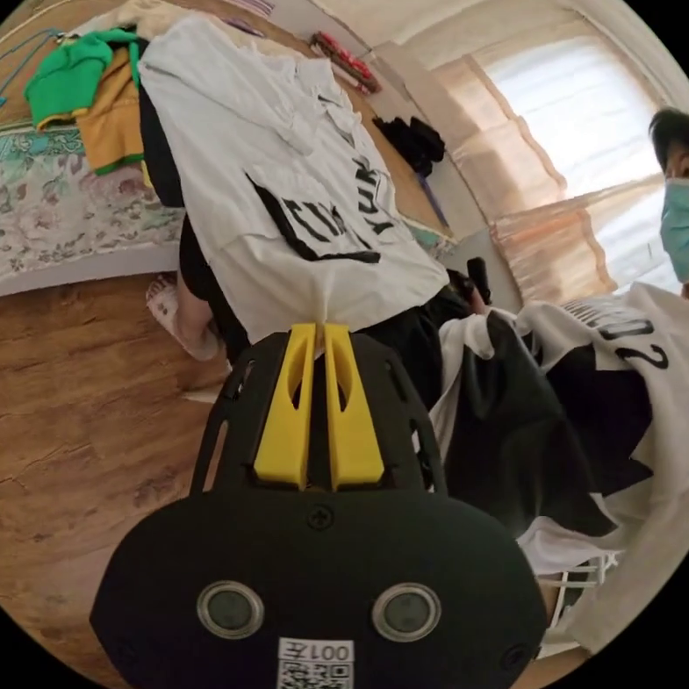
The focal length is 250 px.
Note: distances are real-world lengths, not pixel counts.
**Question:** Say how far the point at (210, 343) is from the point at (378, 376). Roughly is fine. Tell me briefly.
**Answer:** ~648 mm

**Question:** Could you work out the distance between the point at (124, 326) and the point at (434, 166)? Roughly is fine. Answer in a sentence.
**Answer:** My estimate is 1976 mm.

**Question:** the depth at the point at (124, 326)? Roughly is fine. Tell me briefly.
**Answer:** About 492 mm.

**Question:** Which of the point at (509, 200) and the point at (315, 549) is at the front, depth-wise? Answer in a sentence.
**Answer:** That would be the point at (315, 549).

